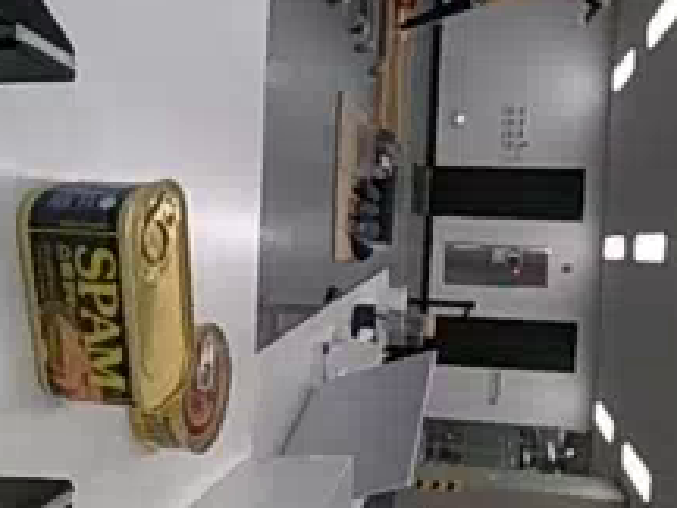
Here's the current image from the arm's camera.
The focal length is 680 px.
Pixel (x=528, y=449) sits 9.49 metres from the camera.
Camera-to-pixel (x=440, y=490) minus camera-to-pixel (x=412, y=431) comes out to 6.46 metres.
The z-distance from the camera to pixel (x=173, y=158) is 0.42 metres.
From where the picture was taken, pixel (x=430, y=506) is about 7.40 metres away.
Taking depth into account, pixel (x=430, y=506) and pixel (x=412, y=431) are 7.01 metres apart.
